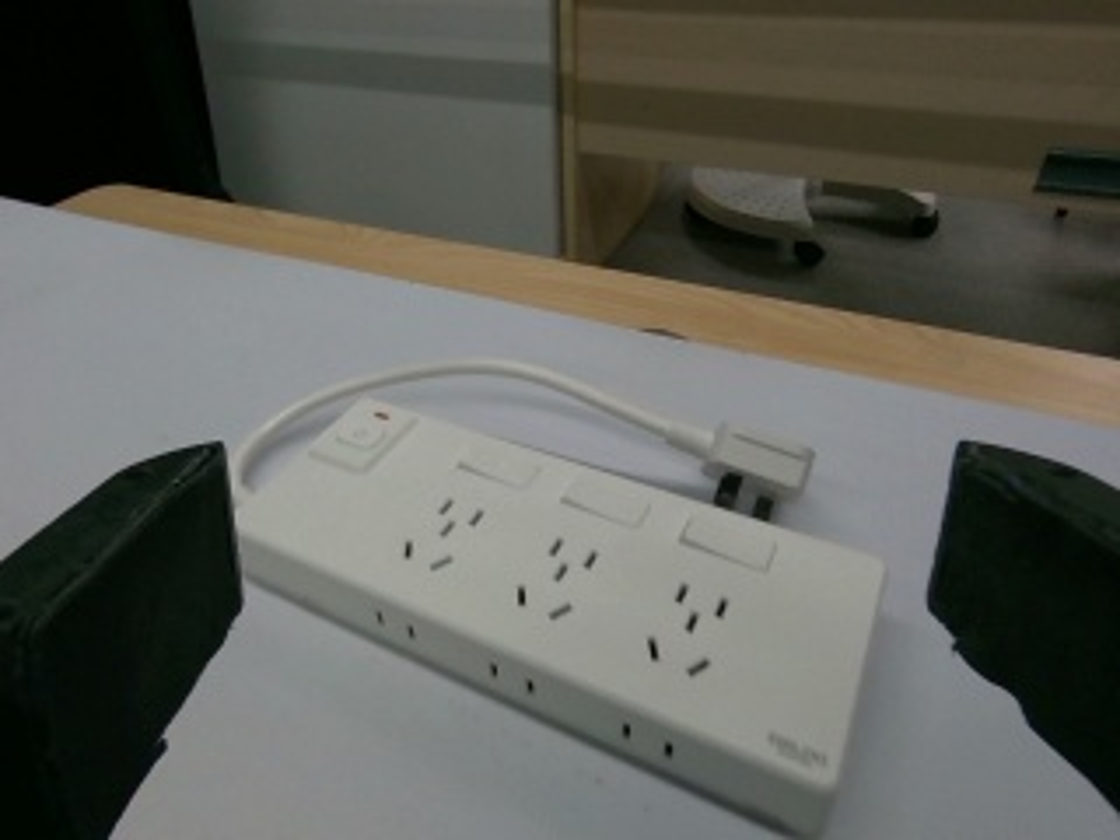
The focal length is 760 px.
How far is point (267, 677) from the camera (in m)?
0.25
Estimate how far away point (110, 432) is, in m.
0.36
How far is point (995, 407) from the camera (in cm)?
34.4
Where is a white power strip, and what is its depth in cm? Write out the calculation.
Location: (635, 610)
Edge pixels: (250, 500), (854, 701)
Size in pixels = sqrt((854 - 250)**2 + (701 - 500)**2) = 637 px
Actual size ~ 21.0 cm
Distance from the camera = focal length * actual size / size in pixels = 760 * 21.0 / 637 = 25.1 cm
